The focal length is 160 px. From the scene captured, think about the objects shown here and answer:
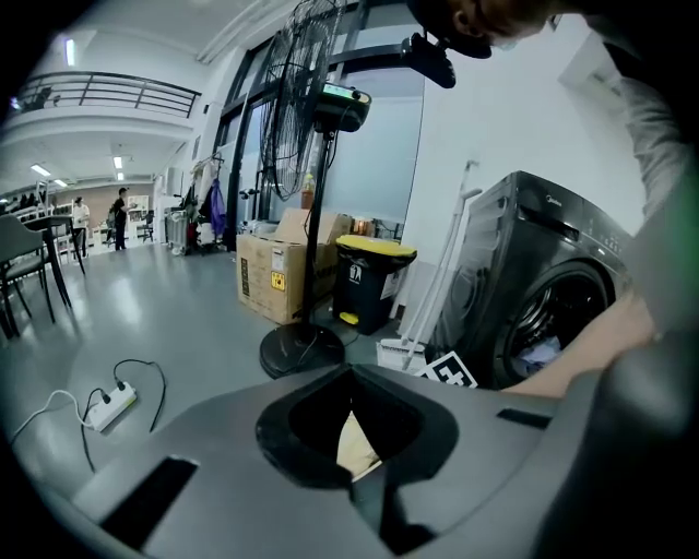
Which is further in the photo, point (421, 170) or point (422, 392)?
point (421, 170)

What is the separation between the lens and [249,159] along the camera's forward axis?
6.051 ft

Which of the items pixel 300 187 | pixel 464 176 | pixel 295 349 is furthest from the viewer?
pixel 300 187

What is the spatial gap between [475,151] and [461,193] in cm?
67.9

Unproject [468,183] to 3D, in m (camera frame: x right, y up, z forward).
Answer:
(0.750, 0.607, 0.806)

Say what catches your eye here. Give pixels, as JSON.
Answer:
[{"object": "machine", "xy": [551, 318]}]

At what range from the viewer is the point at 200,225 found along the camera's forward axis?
72.86 inches

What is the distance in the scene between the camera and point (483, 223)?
45.7cm

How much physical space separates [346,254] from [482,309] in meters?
0.695

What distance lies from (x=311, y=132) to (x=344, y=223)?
4.094 ft

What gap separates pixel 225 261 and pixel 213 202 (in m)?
0.912

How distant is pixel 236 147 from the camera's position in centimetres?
182.5

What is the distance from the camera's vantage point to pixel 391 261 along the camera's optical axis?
82.5 centimetres

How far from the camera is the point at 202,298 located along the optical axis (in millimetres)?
1003

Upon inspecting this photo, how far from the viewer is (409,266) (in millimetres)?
1072

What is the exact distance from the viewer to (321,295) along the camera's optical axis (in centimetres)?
119.4

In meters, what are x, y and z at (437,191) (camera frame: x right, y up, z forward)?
(0.568, 0.569, 0.896)

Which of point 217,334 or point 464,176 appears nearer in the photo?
point 464,176
